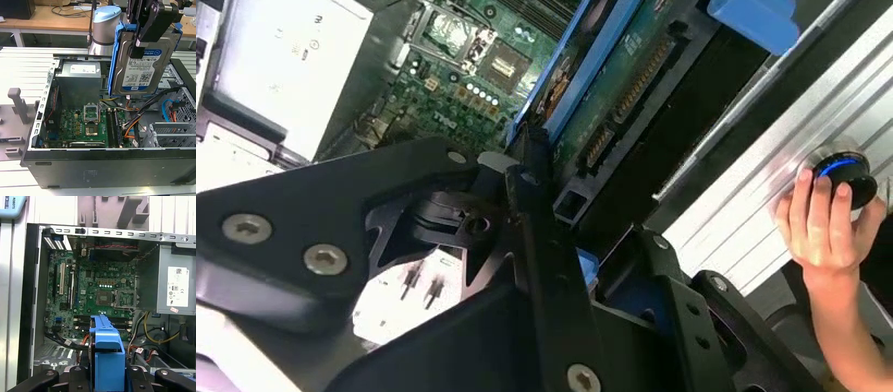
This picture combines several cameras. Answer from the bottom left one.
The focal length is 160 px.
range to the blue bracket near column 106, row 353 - 11.6 centimeters.
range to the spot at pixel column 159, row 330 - 47.0 centimeters.
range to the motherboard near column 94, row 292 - 45.5 centimeters.
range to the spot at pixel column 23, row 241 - 47.0 centimeters.
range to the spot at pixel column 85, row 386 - 9.0 centimeters.
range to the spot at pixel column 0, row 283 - 46.3 centimeters.
